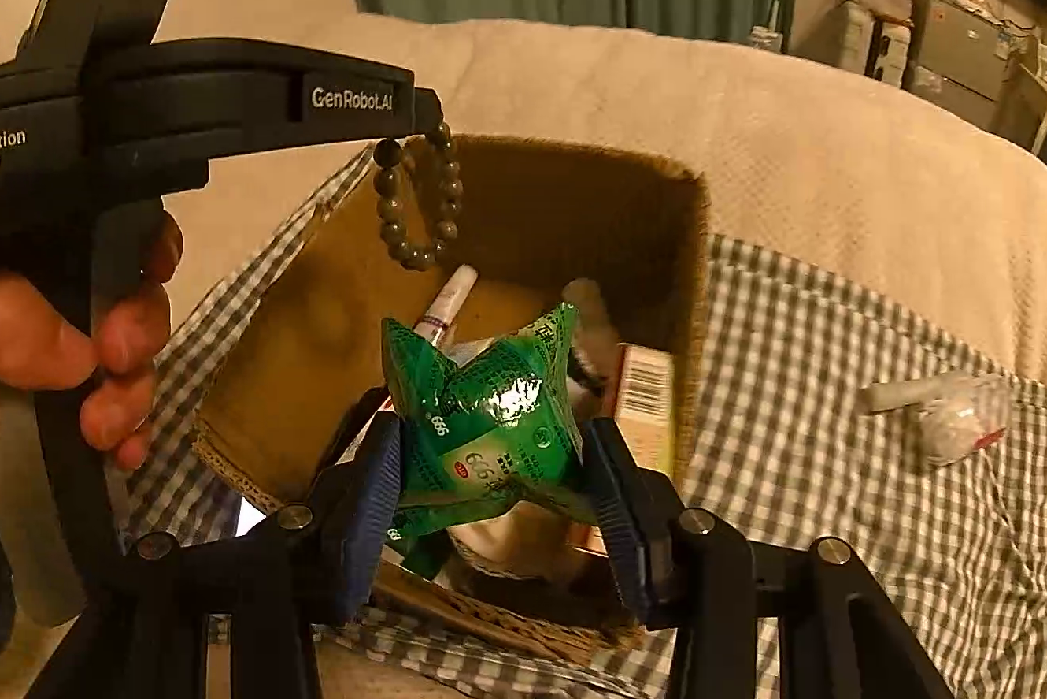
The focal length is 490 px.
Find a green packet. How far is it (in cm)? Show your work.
Position in the image: (491, 427)
Edge pixels: (406, 431), (572, 416)
Size in the image = sqrt((572 - 406)^2 + (431 - 416)^2) = 167 px
True size ≈ 4.0 cm
Distance from the camera = focal length * true size / size in the image = 490 * 4.0 / 167 = 11.7 cm
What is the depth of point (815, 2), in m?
1.410
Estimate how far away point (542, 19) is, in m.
1.546
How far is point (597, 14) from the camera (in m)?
1.910
